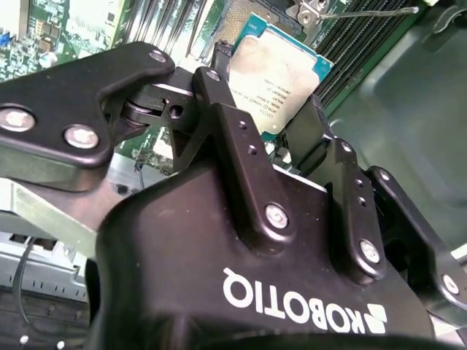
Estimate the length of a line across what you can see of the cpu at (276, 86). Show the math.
Physical size: about 4.0 cm
Edge pixels: (232, 57), (303, 104)
Size in pixels = sqrt((303 - 232)^2 + (104 - 57)^2) = 85 px
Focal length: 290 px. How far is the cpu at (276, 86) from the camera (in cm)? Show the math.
Depth = focal length * physical size / size in pixels = 290 * 4.0 / 85 = 13.6 cm
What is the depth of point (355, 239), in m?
0.07
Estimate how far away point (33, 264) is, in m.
0.24
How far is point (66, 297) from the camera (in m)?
0.28
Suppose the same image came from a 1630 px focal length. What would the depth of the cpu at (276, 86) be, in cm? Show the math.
Depth = focal length * physical size / size in pixels = 1630 * 4.0 / 85 = 76.7 cm
